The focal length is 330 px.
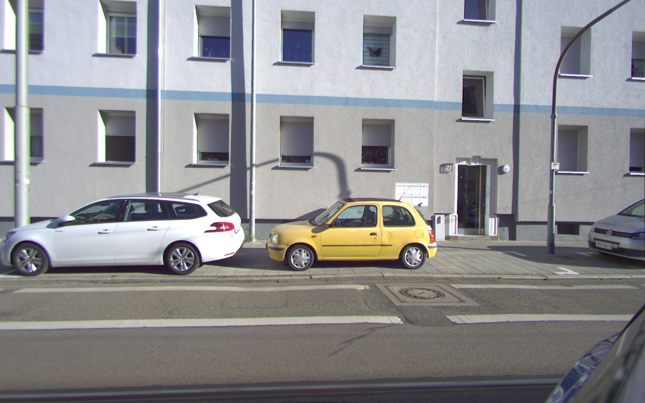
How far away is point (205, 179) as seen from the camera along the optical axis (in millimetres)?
9864

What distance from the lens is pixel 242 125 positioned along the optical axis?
995 cm

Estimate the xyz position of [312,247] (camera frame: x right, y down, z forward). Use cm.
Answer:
(-11, 97, 673)

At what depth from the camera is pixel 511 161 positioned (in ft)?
34.8

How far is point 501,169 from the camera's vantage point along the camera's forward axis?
10631 mm

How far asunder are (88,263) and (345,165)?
6825 millimetres

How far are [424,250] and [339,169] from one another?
4051 mm

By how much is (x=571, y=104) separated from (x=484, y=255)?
21.0 ft

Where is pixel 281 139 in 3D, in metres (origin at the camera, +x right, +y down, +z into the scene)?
(-1.16, -1.75, 10.38)

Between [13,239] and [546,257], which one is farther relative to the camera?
[546,257]

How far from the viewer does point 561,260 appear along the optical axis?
785 cm

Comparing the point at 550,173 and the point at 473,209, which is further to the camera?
the point at 473,209

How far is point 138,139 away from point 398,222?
769 cm

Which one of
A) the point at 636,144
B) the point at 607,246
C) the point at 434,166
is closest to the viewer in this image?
the point at 607,246

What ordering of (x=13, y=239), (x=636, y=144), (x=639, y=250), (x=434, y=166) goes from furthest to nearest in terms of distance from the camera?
(x=636, y=144) > (x=434, y=166) > (x=639, y=250) > (x=13, y=239)

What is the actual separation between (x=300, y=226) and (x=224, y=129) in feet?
16.3

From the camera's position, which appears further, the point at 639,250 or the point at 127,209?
the point at 639,250

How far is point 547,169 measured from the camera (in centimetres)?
1067

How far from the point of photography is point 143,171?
32.0 ft

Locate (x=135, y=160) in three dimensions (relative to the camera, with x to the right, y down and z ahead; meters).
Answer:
(-5.39, -1.04, 9.82)

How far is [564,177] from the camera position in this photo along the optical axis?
10.7 meters

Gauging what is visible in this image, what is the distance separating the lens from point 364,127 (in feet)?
34.7

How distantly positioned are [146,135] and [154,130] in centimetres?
27
